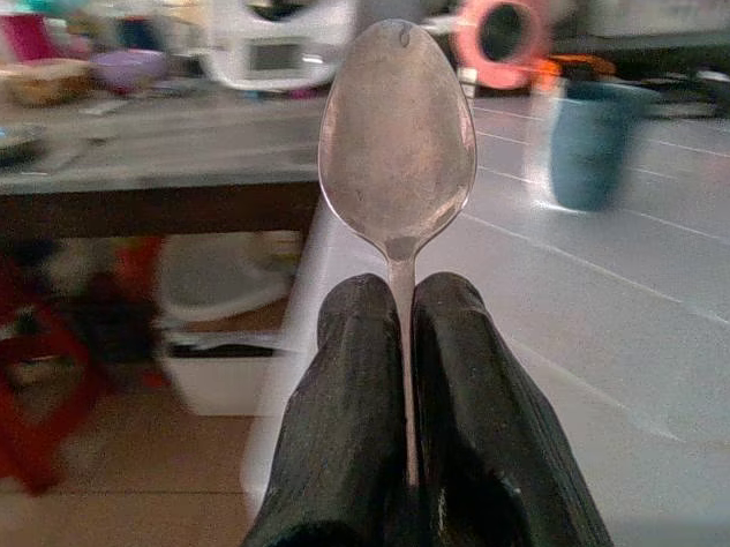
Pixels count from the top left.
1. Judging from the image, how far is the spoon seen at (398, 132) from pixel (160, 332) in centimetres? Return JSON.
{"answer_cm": 101.5}
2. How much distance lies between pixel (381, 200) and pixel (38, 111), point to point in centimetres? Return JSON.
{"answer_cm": 101.9}
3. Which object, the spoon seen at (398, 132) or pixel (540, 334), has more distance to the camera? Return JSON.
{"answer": "pixel (540, 334)"}
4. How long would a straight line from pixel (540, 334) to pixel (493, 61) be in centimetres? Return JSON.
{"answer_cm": 62.3}
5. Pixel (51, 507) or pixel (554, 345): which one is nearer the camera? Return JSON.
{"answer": "pixel (554, 345)"}
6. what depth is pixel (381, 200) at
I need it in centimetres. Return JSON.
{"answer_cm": 12.3}
